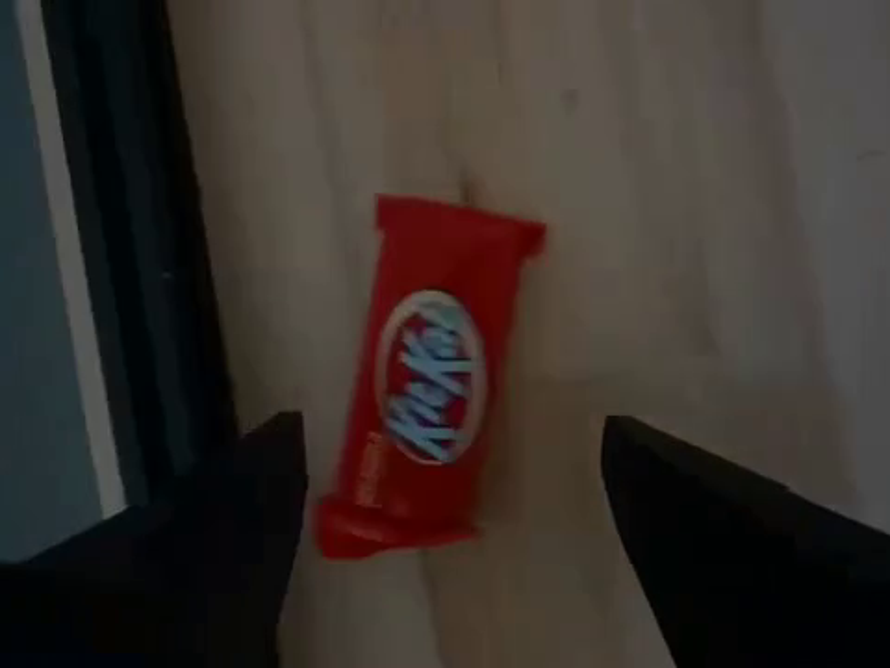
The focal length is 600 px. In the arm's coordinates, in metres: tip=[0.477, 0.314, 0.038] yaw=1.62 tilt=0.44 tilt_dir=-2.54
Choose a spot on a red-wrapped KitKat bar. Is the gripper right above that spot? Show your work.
Red-wrapped KitKat bar: pixel (421, 379)
Where the gripper would land: (480, 436)
Gap right in the image ≈ -0.010 m
Gap up in the image ≈ 0.012 m
Image right, in the arm's axes = (cos(yaw), sin(yaw)) = (cos(1.62), sin(1.62)) = (-0.049, 0.999)
Image up, in the arm's axes = (-sin(yaw), cos(yaw)) = (-0.999, -0.049)
Move = gap right · image right + gap up · image up = -0.010 · (-0.049, 0.999) + 0.012 · (-0.999, -0.049) = (-0.011, -0.011) m
New position = tip + move = (0.477, 0.314) + (-0.011, -0.011) = (0.466, 0.303) m
Length of the move = √((-0.011)² + (-0.011)²) = 0.016 m
Lined up (within 0.02 m)? 0.016 < 0.02, so yes
